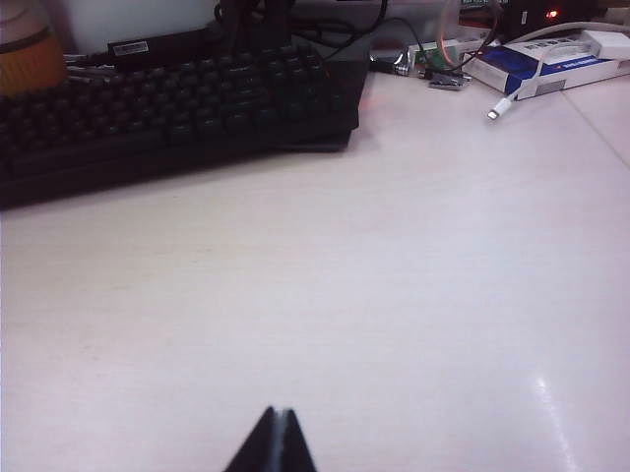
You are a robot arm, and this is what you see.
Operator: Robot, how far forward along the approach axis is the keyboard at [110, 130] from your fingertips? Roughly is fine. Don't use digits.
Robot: twenty-nine centimetres
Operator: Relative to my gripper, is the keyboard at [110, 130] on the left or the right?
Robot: left
